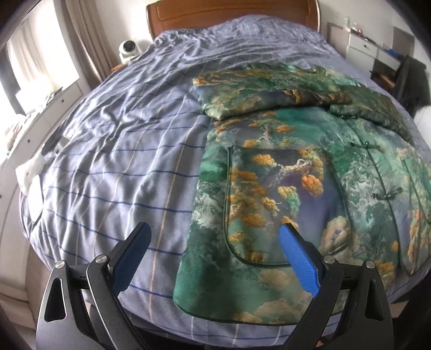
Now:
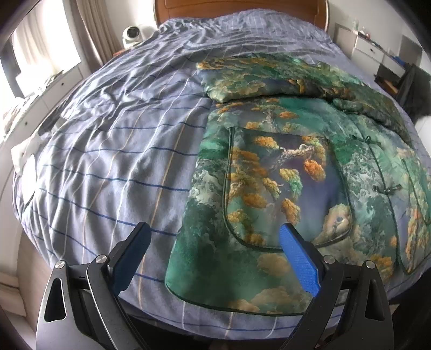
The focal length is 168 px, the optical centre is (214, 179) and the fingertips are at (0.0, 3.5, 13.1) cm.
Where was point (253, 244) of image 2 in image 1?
[254, 262]
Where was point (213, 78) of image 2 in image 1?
[209, 95]
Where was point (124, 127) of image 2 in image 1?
[125, 149]
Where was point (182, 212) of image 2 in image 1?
[187, 234]
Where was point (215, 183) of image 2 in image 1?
[216, 206]
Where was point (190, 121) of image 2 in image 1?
[190, 142]
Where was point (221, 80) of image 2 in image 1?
[217, 97]
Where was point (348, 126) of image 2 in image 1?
[346, 133]
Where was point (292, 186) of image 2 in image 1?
[290, 203]
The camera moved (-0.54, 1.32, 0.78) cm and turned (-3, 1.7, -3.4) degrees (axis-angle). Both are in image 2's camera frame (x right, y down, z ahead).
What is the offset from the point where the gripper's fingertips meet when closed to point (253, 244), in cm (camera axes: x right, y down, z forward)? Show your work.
In image 1: (254, 262)
Lens distortion: too large to triangulate
Depth by eye ~ 12.4 cm
Right of the camera ~ 3.1 cm
Down from the camera ~ 5.2 cm
Offset = (right, down, depth) - fingertips = (3.1, 5.2, 12.4) - (0.0, 3.5, 13.1) = (3.1, 1.7, -0.7) cm
Between the fingers? maybe
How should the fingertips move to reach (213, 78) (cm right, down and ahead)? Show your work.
In image 1: (209, 95)
Lens distortion: too large to triangulate
Depth by eye ~ 26.0 cm
Right of the camera ~ -0.2 cm
Down from the camera ~ -17.9 cm
Offset = (right, down, depth) - fingertips = (-0.2, -17.9, 26.0) - (0.0, 3.5, 13.1) = (-0.2, -21.4, 12.9) cm
Between the fingers? no
